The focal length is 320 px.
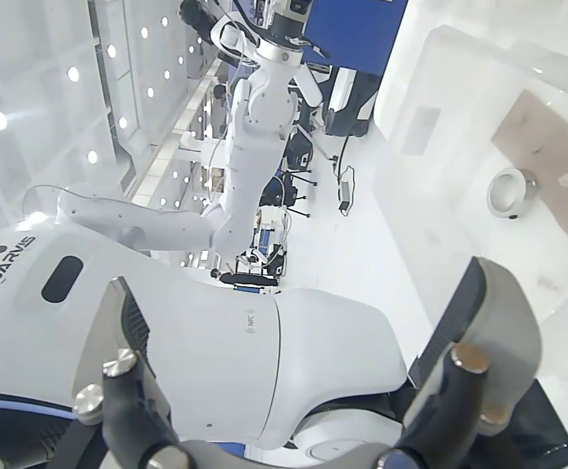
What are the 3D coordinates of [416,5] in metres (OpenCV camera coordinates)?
(0.234, -0.401, 0.568)

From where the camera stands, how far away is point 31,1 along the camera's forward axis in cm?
328.0

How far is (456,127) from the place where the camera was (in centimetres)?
40.2

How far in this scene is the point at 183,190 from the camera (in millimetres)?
5484

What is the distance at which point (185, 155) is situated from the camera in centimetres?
543.5

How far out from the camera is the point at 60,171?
4176mm

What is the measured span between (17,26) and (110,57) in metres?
1.546

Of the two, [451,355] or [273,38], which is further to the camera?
[273,38]

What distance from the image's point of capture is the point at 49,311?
30.8cm

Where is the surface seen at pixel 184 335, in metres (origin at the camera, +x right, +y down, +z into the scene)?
(-0.120, 0.125, 0.382)

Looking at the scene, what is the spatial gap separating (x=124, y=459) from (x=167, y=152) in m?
5.936

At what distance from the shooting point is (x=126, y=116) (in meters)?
5.173

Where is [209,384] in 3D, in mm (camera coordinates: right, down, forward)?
(-86, 181, 368)

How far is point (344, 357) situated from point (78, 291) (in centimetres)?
34.2

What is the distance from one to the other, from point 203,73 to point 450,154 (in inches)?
263.80

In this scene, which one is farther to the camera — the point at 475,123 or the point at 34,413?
the point at 475,123

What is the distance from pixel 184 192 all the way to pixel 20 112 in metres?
2.514

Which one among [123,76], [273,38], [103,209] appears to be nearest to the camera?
[273,38]

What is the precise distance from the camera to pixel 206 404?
0.363m

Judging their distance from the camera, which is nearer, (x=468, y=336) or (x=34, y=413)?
(x=468, y=336)

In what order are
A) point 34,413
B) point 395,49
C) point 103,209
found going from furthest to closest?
point 395,49
point 103,209
point 34,413

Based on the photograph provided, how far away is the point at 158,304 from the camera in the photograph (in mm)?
391

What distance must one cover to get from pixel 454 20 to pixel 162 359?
1.967ft
